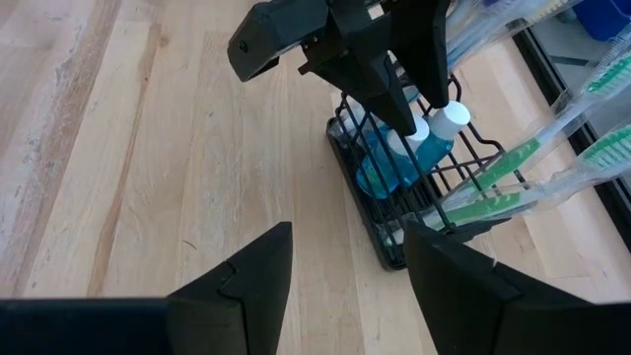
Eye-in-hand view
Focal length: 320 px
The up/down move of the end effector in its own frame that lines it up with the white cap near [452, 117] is 17 millimetres up.
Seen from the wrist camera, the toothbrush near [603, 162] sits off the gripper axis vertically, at 15 millimetres up.
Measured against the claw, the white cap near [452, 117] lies right.
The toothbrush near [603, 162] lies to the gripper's right.
